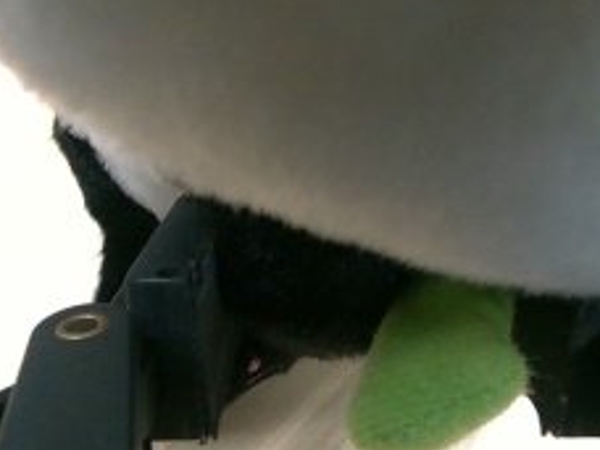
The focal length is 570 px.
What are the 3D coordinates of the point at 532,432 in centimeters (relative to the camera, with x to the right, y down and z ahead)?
(5.8, 5.2, 13.7)

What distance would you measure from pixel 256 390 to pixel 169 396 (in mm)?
53

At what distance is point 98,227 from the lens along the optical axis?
147mm

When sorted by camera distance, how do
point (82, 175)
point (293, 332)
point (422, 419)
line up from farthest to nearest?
point (82, 175) → point (293, 332) → point (422, 419)

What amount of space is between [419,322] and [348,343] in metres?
0.02

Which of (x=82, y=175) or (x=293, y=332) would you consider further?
(x=82, y=175)

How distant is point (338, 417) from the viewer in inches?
5.22

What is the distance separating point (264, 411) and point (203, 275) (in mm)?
58

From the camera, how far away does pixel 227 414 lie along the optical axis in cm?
13.0

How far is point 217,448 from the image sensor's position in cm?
12.5

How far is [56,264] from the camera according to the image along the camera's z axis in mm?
143

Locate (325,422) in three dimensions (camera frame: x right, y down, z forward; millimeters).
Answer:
(6, 46, 131)

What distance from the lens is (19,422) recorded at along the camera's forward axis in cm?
6.1

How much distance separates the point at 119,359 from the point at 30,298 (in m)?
0.08

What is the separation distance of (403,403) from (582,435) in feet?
0.10

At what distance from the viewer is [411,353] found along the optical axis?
8.1cm

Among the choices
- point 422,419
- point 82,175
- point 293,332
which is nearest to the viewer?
point 422,419

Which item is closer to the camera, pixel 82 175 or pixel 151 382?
pixel 151 382

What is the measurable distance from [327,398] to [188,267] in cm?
6.8

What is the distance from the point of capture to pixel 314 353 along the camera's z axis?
100 millimetres

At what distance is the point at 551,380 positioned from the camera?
82mm

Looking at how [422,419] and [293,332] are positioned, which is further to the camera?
[293,332]

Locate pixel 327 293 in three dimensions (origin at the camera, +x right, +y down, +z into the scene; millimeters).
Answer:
(5, 11, 92)
